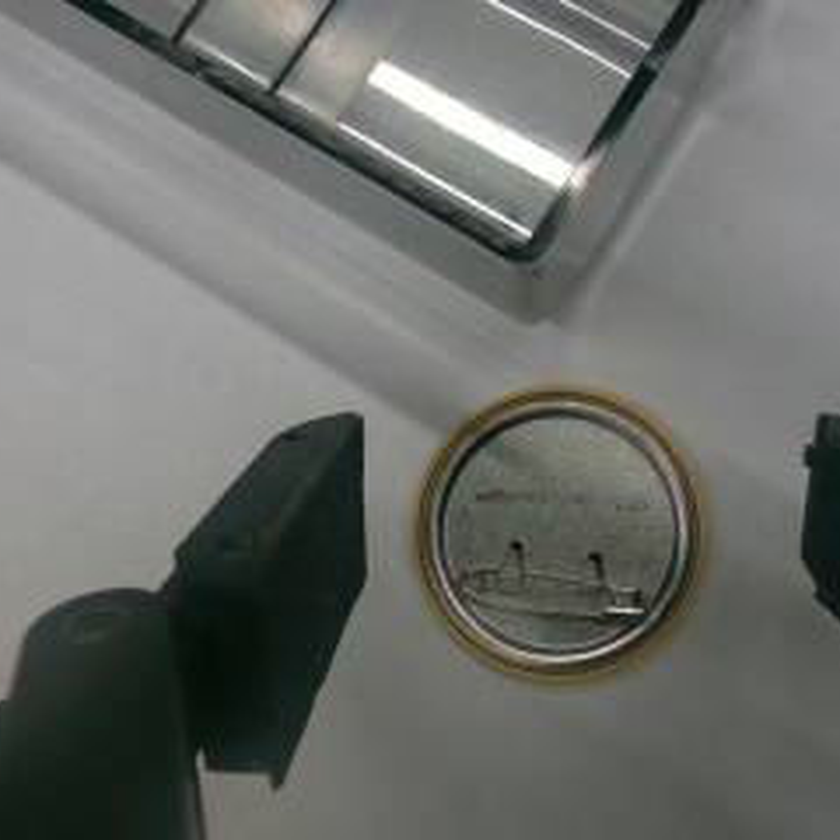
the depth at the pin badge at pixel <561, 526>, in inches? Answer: 5 in.
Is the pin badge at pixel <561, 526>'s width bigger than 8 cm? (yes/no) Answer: no
